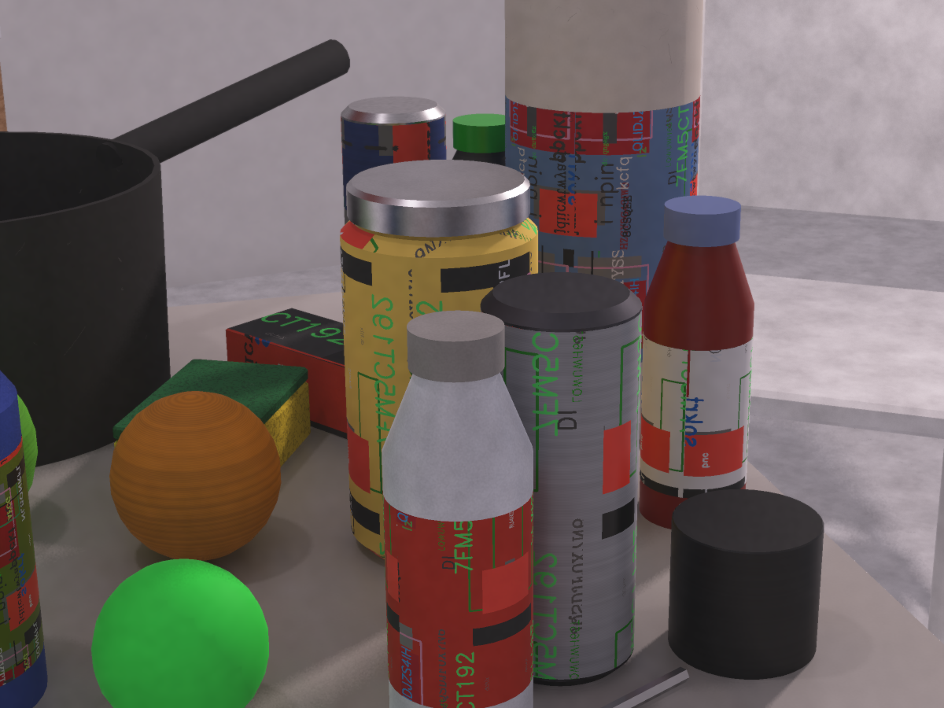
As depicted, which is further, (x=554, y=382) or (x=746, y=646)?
(x=746, y=646)

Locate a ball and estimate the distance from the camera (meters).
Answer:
[180,639], 0.520 meters

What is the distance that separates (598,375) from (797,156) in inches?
62.84

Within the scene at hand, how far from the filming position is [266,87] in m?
0.93

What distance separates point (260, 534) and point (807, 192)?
1.50 meters

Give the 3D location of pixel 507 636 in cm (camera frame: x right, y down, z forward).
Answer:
(1.1, 8.9, 53.2)

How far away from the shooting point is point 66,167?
0.89m

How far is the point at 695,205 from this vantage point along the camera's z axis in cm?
66.6

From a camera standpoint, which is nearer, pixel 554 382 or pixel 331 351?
pixel 554 382

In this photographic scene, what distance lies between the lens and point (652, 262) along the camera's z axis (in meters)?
0.75

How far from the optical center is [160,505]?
0.64m

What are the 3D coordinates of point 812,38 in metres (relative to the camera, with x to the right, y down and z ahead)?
(0.407, -0.377, 2.021)

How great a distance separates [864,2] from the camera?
1986 mm

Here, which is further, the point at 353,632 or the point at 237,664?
the point at 353,632

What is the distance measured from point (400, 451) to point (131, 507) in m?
0.17

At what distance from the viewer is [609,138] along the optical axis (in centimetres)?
72.8

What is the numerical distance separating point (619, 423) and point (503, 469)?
5.4 cm

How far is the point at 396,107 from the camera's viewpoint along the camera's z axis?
33.36 inches
